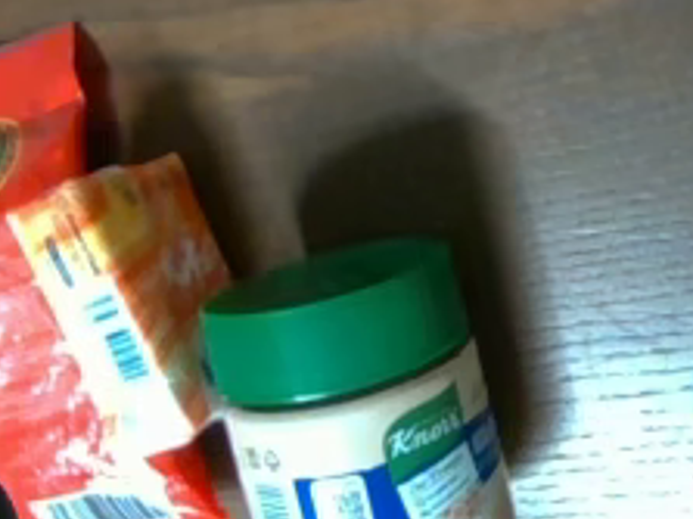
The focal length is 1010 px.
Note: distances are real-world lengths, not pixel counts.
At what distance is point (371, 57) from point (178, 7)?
0.202 ft

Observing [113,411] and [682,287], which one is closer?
[682,287]

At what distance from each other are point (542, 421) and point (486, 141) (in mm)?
82

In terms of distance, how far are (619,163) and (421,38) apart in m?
0.064

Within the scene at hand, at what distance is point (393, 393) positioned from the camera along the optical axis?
23.9 cm

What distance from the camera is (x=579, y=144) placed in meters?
0.261

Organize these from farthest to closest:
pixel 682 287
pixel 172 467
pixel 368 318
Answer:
pixel 172 467
pixel 682 287
pixel 368 318

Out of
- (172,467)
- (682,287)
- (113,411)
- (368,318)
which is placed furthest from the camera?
(172,467)

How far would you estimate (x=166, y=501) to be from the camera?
31.2cm

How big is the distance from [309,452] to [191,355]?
0.051m

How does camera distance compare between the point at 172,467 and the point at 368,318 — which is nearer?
the point at 368,318

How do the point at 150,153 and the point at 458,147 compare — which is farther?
the point at 150,153

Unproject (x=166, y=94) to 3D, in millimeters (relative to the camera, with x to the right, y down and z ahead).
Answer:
(-53, -50, 310)

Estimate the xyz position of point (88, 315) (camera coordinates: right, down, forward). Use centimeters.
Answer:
(-6.5, 1.4, 27.7)

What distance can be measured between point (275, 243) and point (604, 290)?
0.100 meters

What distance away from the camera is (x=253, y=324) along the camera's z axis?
243 millimetres

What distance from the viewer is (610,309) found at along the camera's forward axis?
27.1cm

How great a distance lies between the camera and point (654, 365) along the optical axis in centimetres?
27.0

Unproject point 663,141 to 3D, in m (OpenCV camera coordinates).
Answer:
(0.082, -0.030, 0.252)

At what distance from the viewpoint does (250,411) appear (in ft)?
0.826

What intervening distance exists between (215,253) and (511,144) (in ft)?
0.296

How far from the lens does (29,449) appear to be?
31.7 centimetres

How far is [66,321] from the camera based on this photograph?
282mm
